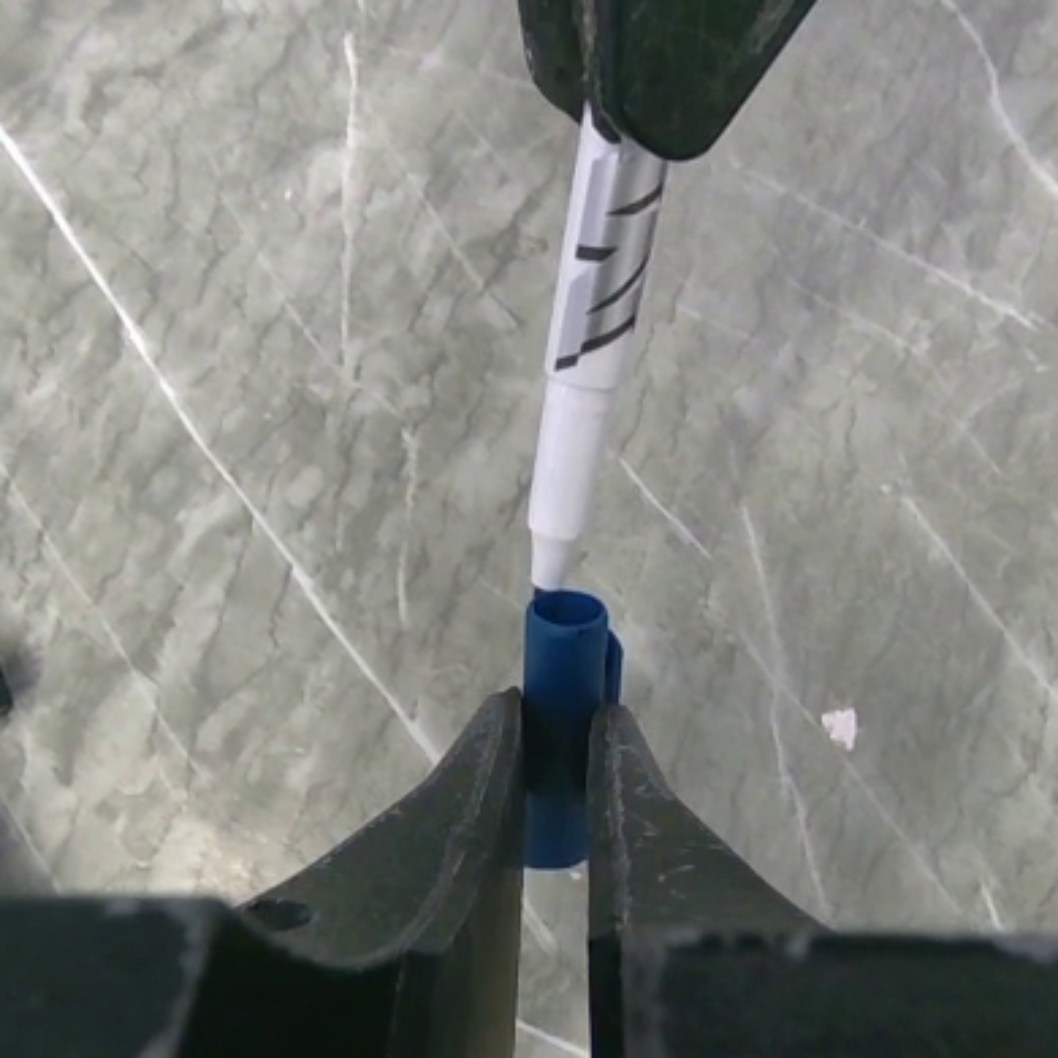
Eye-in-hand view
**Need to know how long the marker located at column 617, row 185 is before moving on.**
I make the marker located at column 617, row 185 about 5.6 cm.

